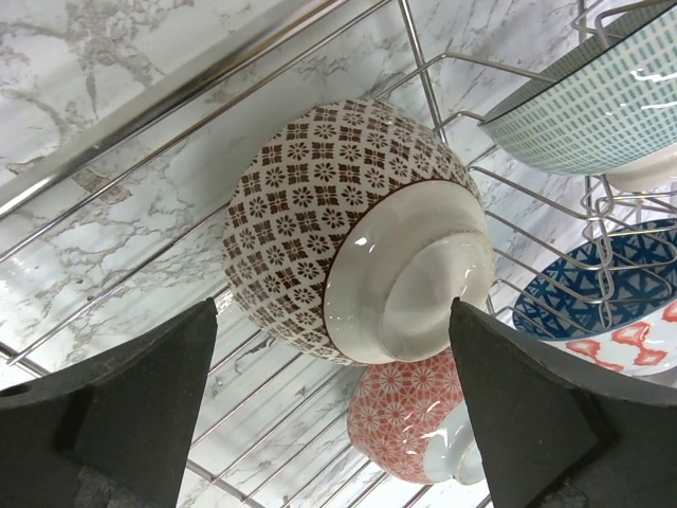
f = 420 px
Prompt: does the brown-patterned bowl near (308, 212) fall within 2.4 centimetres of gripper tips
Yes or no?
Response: no

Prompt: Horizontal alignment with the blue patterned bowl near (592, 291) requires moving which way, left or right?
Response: I'm going with right.

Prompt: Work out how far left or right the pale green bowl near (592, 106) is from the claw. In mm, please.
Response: Probably 80 millimetres right.

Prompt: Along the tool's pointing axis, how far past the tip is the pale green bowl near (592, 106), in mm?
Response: Still 33 millimetres.

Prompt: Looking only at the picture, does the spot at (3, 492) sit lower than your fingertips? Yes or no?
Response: Yes.

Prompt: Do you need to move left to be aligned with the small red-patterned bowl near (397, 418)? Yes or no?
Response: no

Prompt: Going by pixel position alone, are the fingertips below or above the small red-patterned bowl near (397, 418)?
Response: In the picture, the fingertips are above the small red-patterned bowl near (397, 418).

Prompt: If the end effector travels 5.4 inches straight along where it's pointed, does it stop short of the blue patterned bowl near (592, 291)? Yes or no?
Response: no

